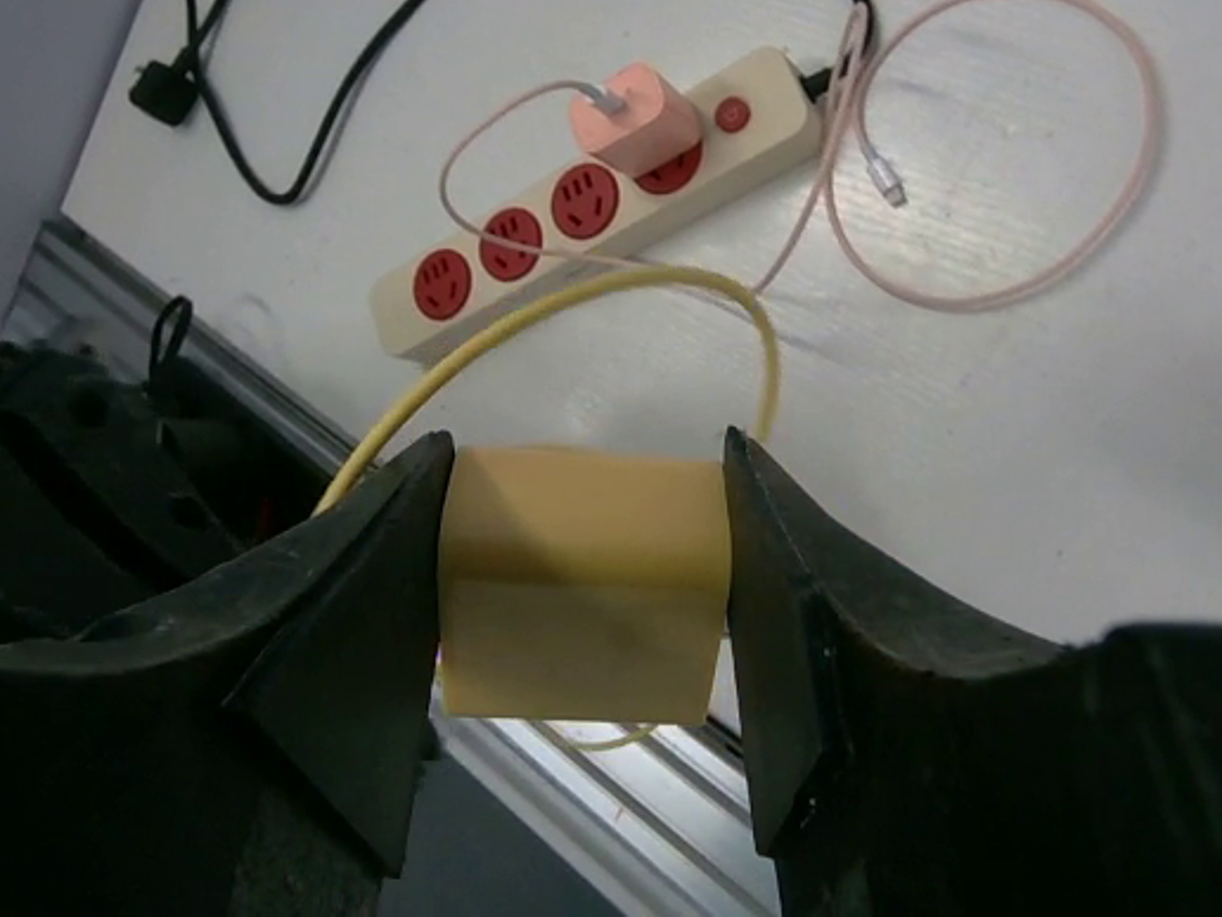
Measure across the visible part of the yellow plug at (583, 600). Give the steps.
Real size ≈ 4.2 cm
Endpoints: (577, 722), (591, 452)
Size in pixels = √((591 − 577)² + (722 − 452)²) = 270 px
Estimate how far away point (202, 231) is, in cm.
61.7
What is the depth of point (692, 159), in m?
0.413
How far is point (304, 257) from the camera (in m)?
0.568
